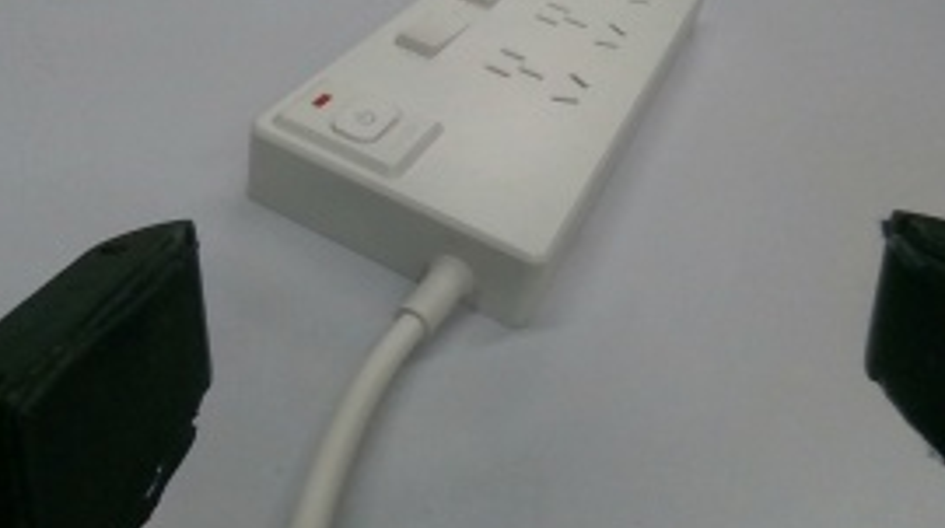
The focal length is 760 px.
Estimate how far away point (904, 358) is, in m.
0.087
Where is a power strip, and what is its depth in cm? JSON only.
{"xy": [435, 152], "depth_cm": 20.5}
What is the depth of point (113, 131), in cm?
22.7
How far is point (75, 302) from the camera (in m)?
0.072
